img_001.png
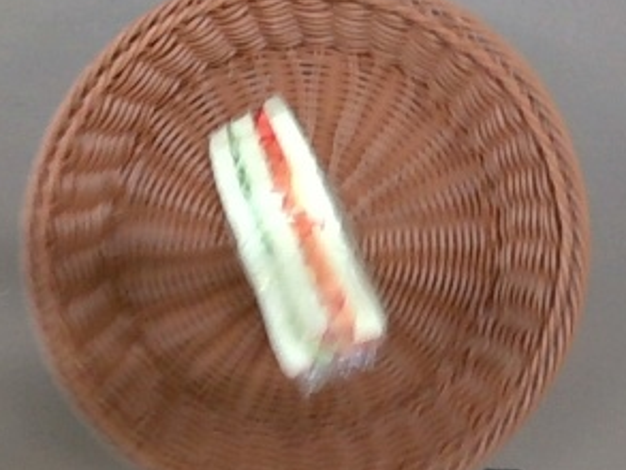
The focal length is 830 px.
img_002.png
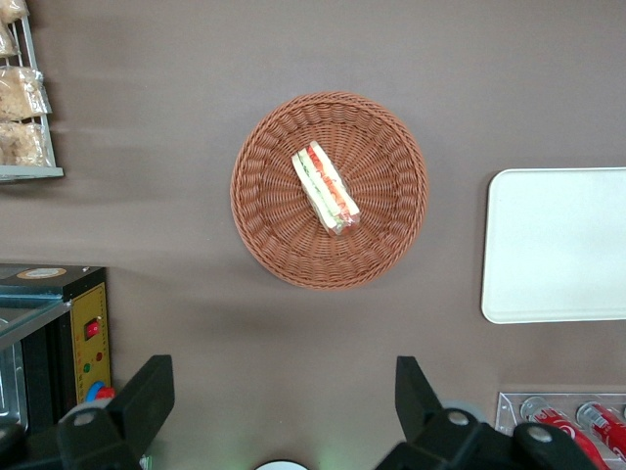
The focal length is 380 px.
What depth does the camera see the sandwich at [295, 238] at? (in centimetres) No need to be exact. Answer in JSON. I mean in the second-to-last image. {"result_cm": 39}
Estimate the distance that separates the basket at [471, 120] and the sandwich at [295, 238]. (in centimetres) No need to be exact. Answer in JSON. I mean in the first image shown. {"result_cm": 13}
